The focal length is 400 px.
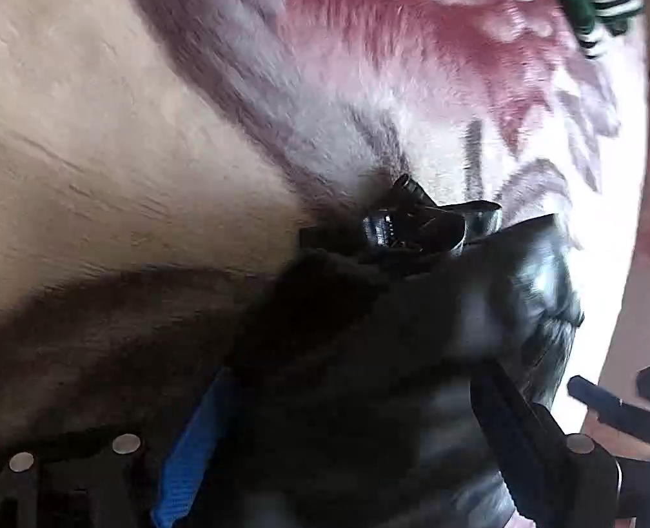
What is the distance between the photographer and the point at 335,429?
11.3 cm

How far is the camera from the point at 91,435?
0.400 feet

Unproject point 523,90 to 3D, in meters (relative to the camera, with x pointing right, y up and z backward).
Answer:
(0.147, 0.129, -0.247)

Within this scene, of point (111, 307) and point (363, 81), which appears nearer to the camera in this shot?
point (111, 307)

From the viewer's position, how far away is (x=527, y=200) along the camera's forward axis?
10.31 inches

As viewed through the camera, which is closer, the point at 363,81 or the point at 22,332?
the point at 22,332

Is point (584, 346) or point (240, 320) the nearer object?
point (240, 320)

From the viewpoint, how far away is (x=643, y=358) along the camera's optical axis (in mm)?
979

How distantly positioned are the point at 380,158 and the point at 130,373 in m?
0.145

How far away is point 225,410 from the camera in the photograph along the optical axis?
10.6 centimetres

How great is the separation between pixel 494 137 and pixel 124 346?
0.784 ft

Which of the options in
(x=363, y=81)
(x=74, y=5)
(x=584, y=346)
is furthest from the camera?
(x=584, y=346)

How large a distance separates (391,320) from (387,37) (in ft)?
0.476

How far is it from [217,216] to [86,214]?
5.0 centimetres

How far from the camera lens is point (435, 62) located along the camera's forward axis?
0.195 meters

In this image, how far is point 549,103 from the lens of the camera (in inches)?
10.64

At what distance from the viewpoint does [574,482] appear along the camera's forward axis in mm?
56

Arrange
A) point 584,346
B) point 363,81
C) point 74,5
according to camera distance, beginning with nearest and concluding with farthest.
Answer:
point 74,5 → point 363,81 → point 584,346

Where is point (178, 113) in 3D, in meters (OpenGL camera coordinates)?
(-0.055, 0.055, -0.132)

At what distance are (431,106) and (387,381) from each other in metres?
0.152

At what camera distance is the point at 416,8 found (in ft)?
0.600

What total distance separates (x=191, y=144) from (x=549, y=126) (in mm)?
280

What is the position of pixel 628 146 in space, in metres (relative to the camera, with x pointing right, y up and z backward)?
(0.423, 0.163, -0.415)
